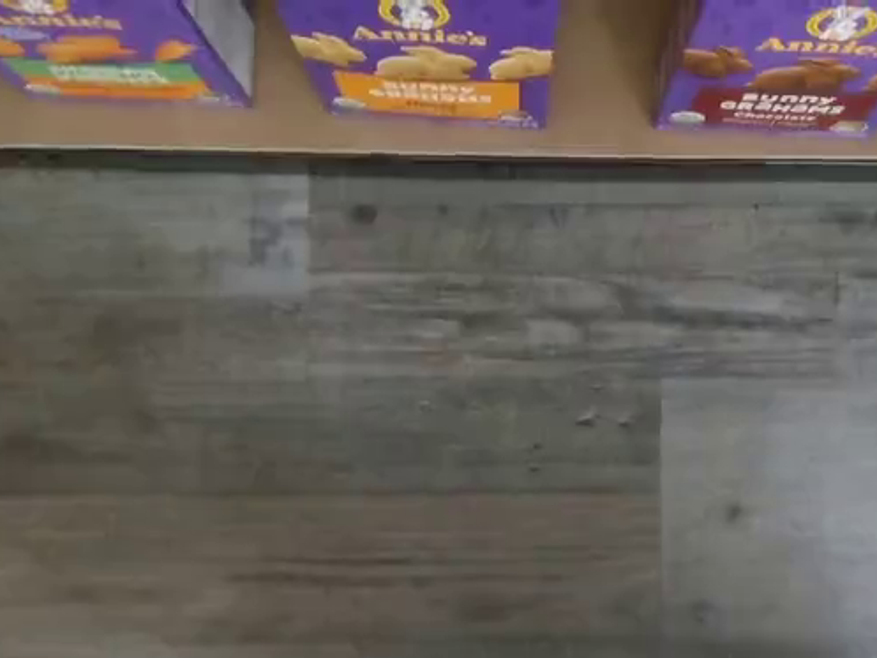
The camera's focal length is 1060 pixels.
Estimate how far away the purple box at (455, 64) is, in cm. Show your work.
Actual size ≈ 13.4 cm
Edge pixels: (307, 64), (551, 64)
Size in the image = 551 − 307 = 244 px
Distance = focal length × actual size ÷ size in the image = 1060 × 13.4 ÷ 244 = 58.2 cm
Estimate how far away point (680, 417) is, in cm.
74.6
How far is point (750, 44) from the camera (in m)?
0.54
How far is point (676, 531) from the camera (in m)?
0.74
